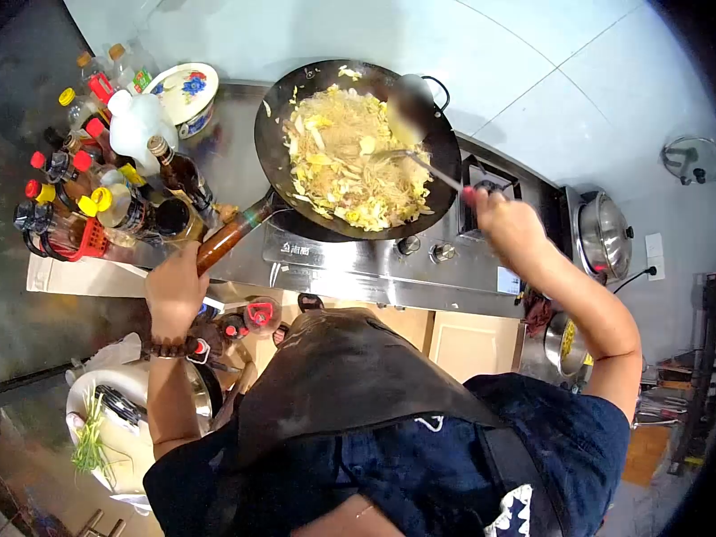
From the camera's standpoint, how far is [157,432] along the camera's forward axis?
0.237m

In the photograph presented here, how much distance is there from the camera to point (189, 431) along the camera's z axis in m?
0.251

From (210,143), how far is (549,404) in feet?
2.636

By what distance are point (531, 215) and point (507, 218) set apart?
0.031 metres

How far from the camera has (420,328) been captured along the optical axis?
1.460 metres

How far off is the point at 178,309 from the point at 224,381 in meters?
0.982

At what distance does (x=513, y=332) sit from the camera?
76.2 centimetres

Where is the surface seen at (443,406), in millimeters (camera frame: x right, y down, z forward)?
(75, 114, 204)

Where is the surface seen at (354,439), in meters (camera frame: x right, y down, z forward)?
(0.000, 0.139, 0.194)

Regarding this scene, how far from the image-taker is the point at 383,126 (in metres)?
0.518

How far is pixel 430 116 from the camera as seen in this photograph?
52.1 cm

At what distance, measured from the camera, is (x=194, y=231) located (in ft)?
1.457

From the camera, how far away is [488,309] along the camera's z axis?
0.705 metres

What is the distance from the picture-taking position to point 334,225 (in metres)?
0.450

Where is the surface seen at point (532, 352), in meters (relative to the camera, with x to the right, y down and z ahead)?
(0.565, 0.257, 0.718)
